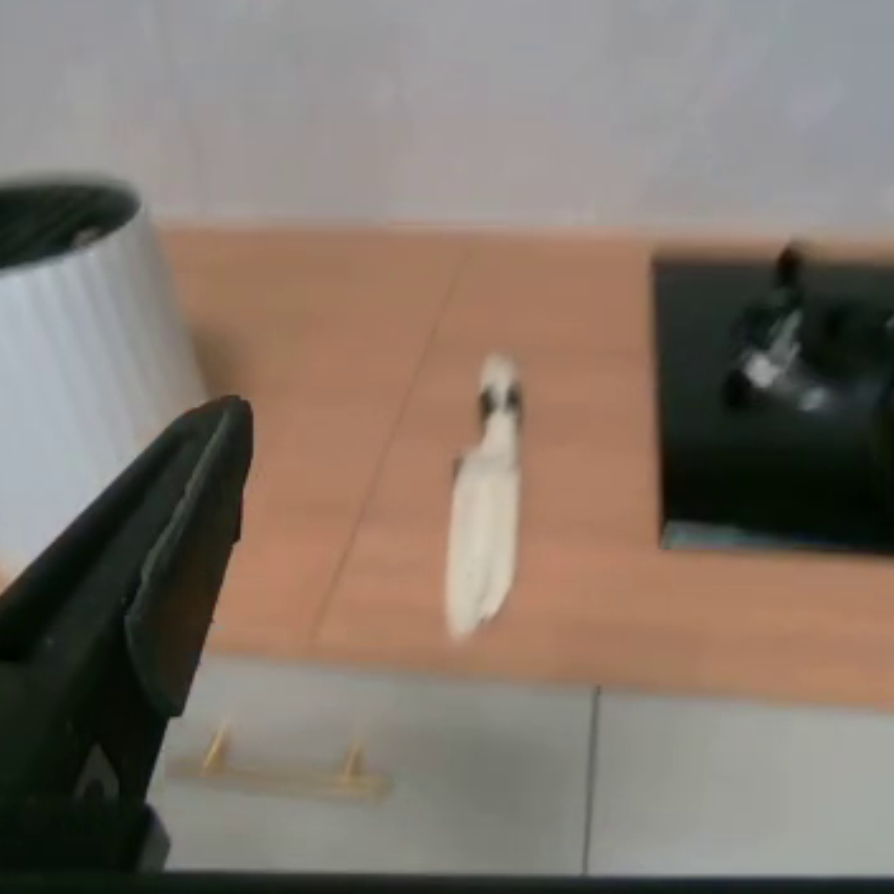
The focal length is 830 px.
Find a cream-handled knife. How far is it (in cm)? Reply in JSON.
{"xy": [484, 528], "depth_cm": 50.1}
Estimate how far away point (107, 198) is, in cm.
46.4
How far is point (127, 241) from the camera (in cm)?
44.4
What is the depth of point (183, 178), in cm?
91.3
